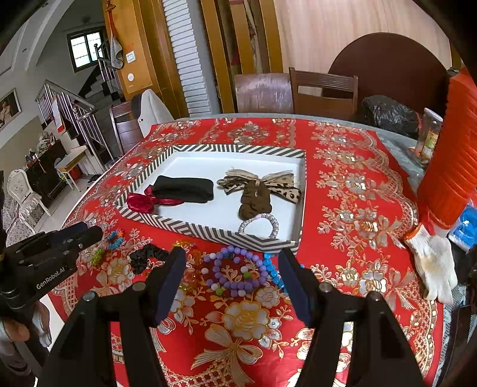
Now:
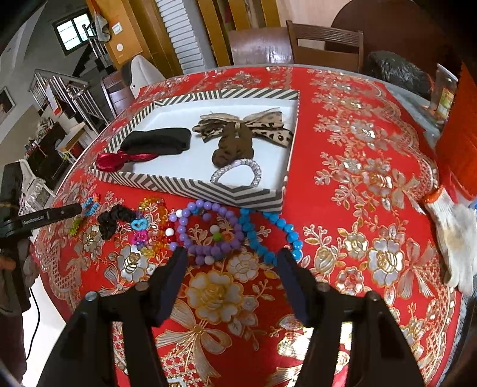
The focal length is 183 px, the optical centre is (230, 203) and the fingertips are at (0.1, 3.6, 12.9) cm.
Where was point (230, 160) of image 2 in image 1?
[254, 215]
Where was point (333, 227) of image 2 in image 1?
[332, 264]
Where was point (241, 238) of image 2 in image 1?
[266, 276]
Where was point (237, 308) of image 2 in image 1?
[265, 328]
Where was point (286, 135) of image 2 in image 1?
[296, 194]
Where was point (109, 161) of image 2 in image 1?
[143, 203]
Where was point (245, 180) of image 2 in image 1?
[265, 230]
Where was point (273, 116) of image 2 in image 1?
[286, 177]
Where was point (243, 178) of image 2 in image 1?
[263, 229]
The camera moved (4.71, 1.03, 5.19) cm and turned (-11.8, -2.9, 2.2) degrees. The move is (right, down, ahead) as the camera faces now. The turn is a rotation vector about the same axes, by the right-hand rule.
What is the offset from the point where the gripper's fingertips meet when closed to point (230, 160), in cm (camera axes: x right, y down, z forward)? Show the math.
Match in image 1: (254, 215)
Lens distortion: small
Corrected for the turn = (254, 215) rotated by (11.8, 2.9, -2.2) degrees = (263, 176)
Disparity in x = 263 - 230 = 33 px
Pixels from centre = 263 - 230 = 33 px
Depth = (focal length · move right - pixels from centre · move ahead) / disparity = (183 · 4.71 - 33 · 5.19) / 33 = (861.93 - 171.27) / 33 = 690.66 / 33 = 20.9 cm
Right of the camera = (x - centre x) · depth / focal length = (230 - 230) · 20.9 / 183 = 0.0 cm
Down from the camera = (y - centre y) · depth / focal length = (160 - 203) · 20.9 / 183 = -4.9 cm
From the fingertips = (right, down, depth) - fingertips = (0.0, -4.9, 20.9) - (0.1, 3.6, 12.9) = (-0.1, -8.5, 8.0) cm
Is that point where the fingertips would close? no
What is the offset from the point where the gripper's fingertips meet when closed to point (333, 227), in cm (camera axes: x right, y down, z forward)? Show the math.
Match in image 1: (332, 264)
Lens distortion: too large to triangulate
Depth by eye ≈ 15.9 cm
Right of the camera ≈ 10.1 cm
Down from the camera ≈ 2.3 cm
From the fingertips = (right, down, depth) - fingertips = (10.1, 2.3, 15.9) - (0.1, 3.6, 12.9) = (10.0, -1.3, 3.0) cm
Is that point where the fingertips would close? no
